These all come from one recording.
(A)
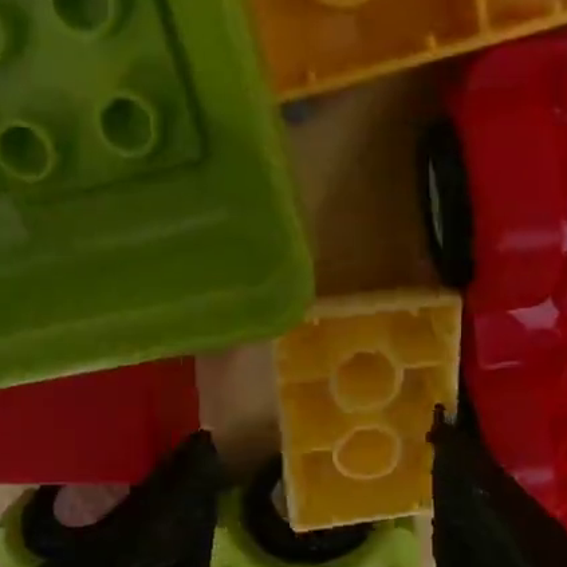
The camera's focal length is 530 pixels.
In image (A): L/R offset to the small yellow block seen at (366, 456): right: 0.008 meters
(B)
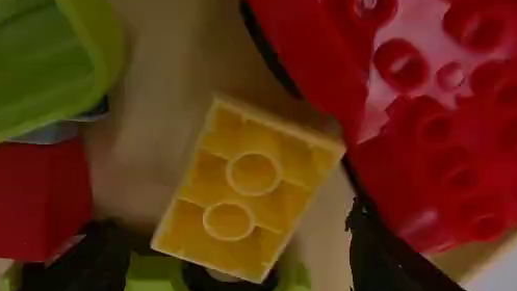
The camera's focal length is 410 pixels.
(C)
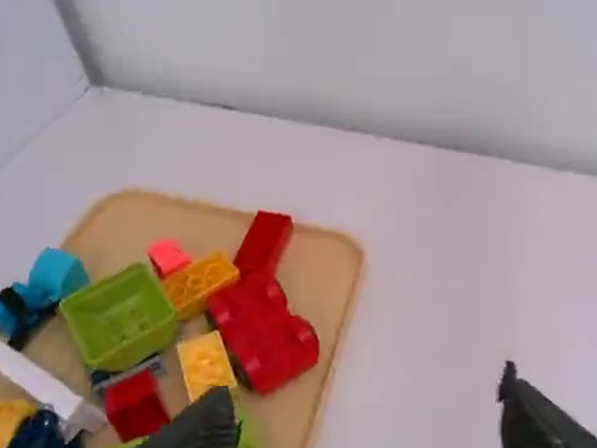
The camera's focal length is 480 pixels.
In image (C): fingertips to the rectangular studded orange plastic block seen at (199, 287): 0.319 meters
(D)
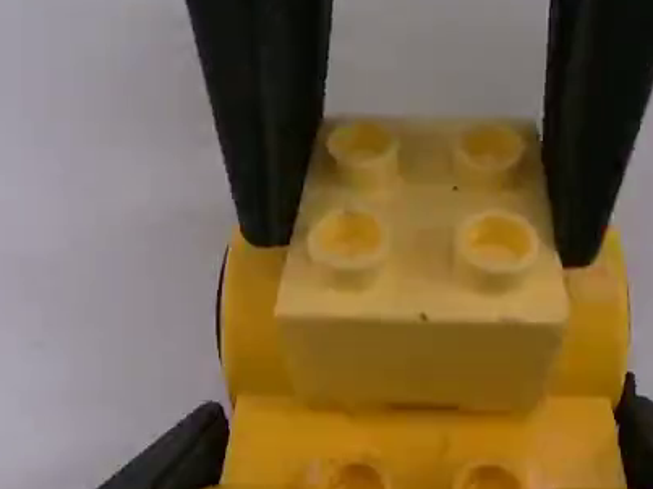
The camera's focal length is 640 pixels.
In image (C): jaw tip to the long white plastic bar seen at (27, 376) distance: 0.318 meters
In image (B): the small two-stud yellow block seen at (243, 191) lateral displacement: right: 0.001 meters
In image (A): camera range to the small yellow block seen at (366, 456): 0.095 meters
